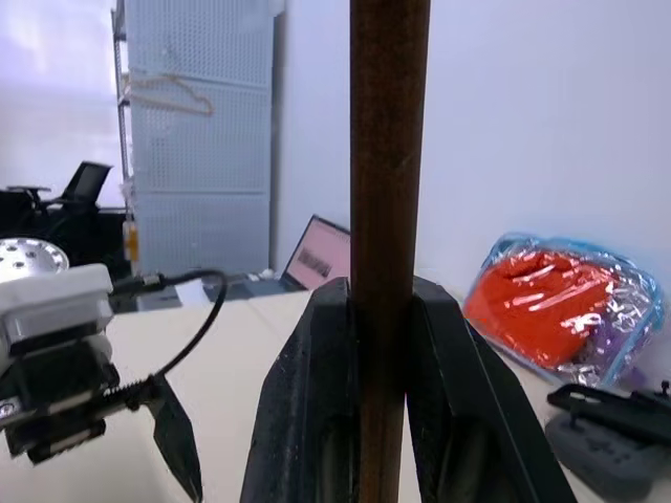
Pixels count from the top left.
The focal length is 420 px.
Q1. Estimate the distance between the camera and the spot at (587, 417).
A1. 41.4 centimeters.

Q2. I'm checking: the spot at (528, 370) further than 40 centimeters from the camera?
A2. Yes.

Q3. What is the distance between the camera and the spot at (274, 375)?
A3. 6.9 centimeters.

